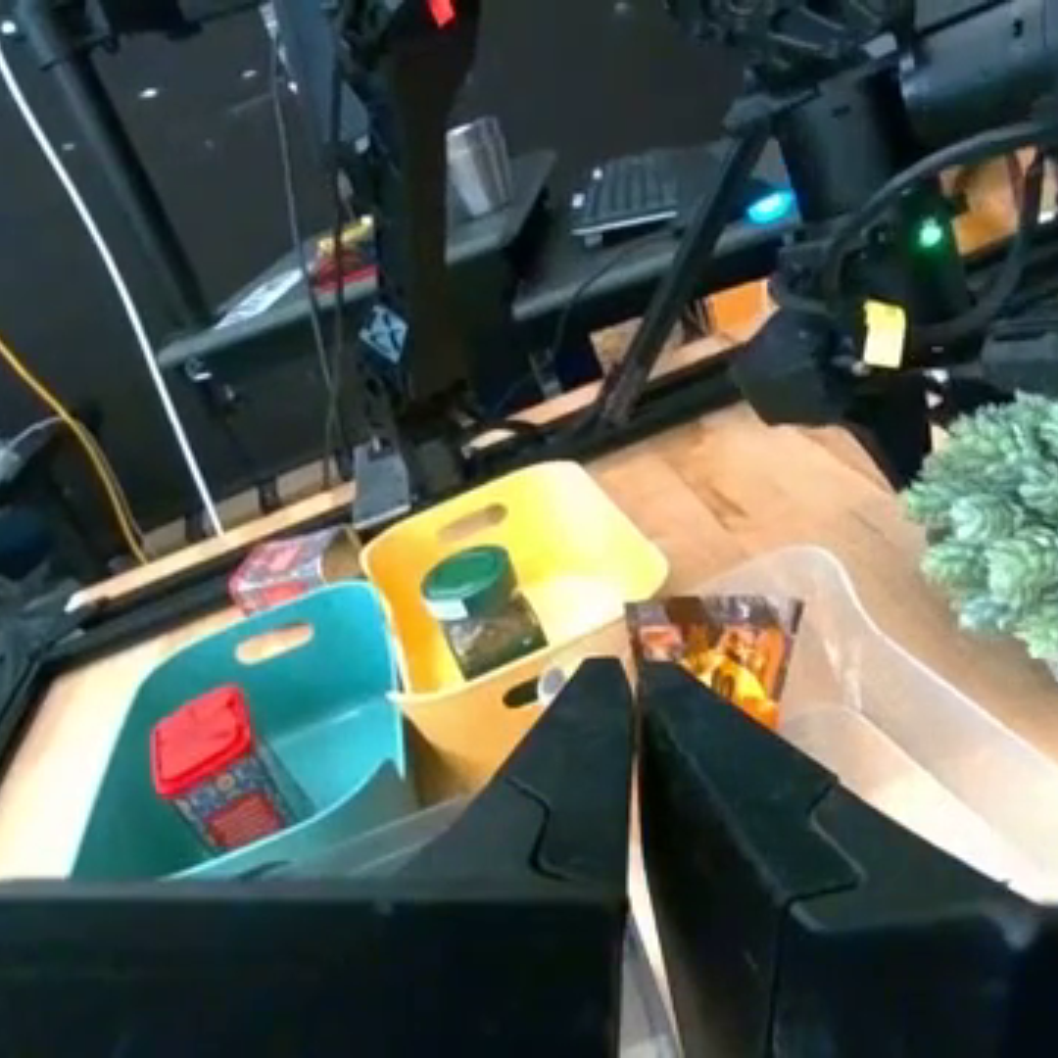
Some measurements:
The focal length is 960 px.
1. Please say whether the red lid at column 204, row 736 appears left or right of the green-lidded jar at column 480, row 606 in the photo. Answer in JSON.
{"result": "left"}
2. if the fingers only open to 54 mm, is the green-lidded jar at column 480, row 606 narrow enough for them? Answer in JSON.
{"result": true}
